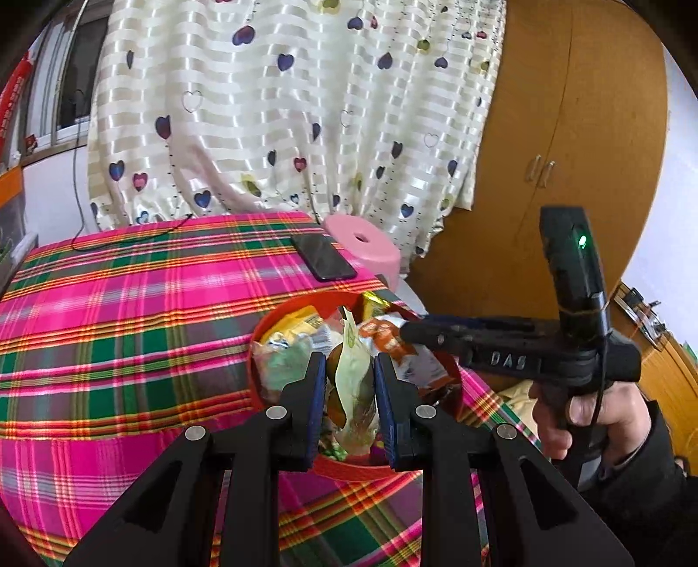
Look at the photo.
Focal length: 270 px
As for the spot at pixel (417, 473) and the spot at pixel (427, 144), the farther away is the spot at pixel (427, 144).
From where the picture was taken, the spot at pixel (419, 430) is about 74 mm away.
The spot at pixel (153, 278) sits 340 mm from the camera.
